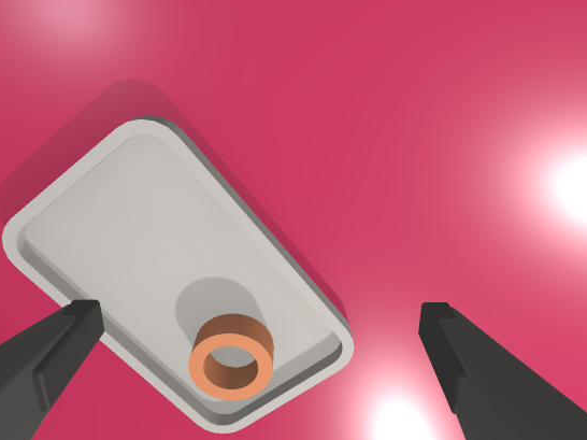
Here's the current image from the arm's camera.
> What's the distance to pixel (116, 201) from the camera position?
0.236 m
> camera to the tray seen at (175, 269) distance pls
0.252 m
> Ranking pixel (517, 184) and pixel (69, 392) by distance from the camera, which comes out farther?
Pixel (69, 392)
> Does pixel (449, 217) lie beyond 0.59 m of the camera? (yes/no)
No
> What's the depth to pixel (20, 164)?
0.230 m
